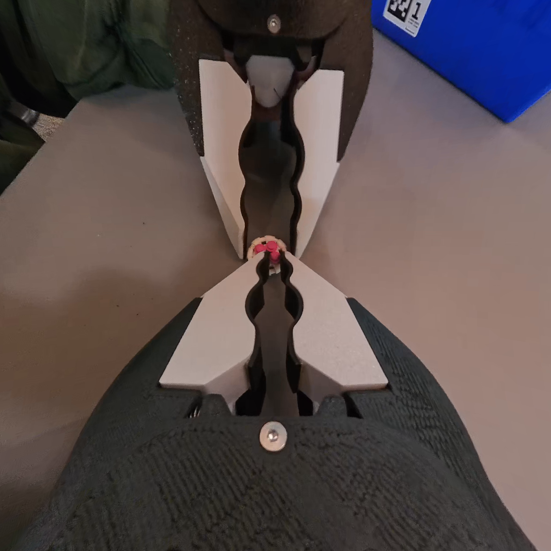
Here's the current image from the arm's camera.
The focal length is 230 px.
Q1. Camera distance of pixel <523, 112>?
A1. ~20.2 cm

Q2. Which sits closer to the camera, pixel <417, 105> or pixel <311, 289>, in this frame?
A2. pixel <311, 289>

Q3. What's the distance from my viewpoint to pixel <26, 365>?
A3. ~14.3 cm

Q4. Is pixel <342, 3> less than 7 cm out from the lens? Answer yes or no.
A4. no

